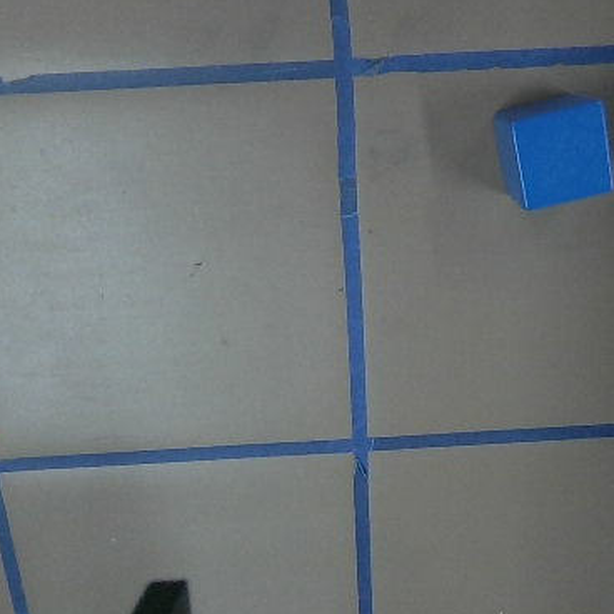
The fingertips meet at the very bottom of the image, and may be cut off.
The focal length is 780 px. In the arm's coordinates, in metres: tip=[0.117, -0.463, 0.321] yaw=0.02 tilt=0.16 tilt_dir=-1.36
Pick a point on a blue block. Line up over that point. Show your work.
Blue block: at (554, 139)
Where the gripper would land: (366, 268)
Offset right in the picture ~ 0.099 m
Offset up in the picture ~ 0.077 m
Picture right, in the arm's axes = (cos(yaw), sin(yaw)) = (cos(0.02), sin(0.02)) = (1.000, 0.020)
Picture up, in the arm's axes = (-sin(yaw), cos(yaw)) = (-0.020, 1.000)
Move = offset right * picture right + offset up * picture up = 0.099 * (1.000, 0.020) + 0.077 * (-0.020, 1.000) = (0.097, 0.079) m
Goal = tip + move = (0.117, -0.463) + (0.097, 0.079) = (0.214, -0.384) m
Length of the move = sqrt(0.097**2 + 0.079**2) = 0.125 m
Lined up before moving (within 0.02 m)? 0.125 >= 0.02, so no
